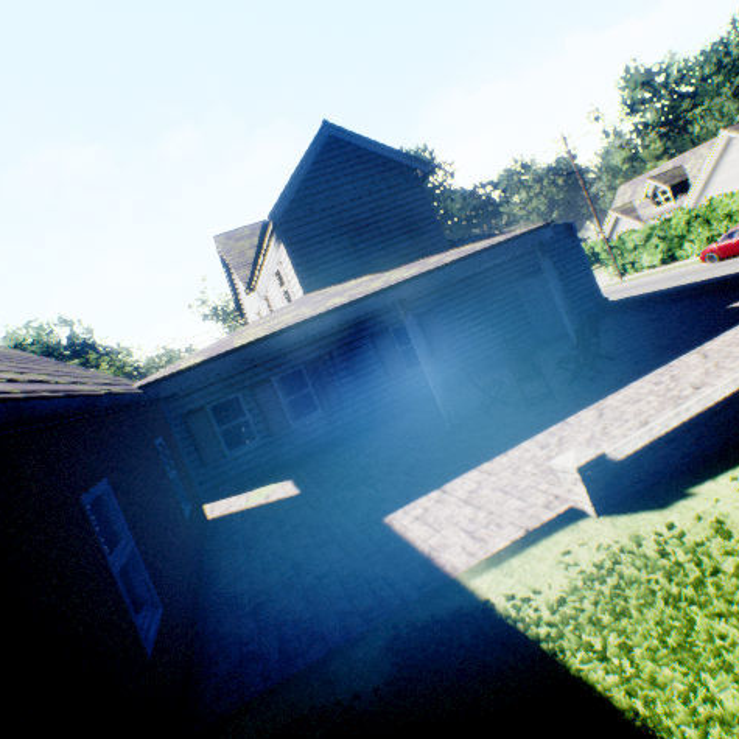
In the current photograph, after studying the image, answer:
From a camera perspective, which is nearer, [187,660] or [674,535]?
[674,535]

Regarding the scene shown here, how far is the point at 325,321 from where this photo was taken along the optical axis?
10167 millimetres

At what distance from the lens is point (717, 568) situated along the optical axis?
14.1 ft

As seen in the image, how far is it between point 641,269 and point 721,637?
4046 cm

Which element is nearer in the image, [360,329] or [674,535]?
[674,535]

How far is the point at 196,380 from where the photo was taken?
9425mm

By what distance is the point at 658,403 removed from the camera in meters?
7.87

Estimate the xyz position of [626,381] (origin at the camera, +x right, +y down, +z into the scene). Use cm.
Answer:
(481, 20, 953)

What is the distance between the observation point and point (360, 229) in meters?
15.7

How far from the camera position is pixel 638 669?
3685mm

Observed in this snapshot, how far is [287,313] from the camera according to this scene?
12.0 m

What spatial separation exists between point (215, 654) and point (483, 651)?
10.9 feet

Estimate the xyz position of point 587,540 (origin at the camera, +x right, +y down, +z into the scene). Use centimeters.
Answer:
(230, 179, 548)

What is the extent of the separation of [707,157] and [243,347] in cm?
4529

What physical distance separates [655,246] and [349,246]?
106ft

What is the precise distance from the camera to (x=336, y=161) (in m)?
15.6

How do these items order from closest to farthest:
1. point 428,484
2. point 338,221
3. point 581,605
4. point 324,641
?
point 581,605 → point 324,641 → point 428,484 → point 338,221

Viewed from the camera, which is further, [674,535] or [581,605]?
[674,535]

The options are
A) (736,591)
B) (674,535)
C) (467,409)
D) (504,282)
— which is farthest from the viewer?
(504,282)

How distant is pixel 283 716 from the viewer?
4608 mm

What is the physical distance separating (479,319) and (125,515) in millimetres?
13327

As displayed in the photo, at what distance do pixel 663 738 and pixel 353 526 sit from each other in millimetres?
5324

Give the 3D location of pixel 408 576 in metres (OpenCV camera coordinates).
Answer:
(0.44, 2.36, 5.92)
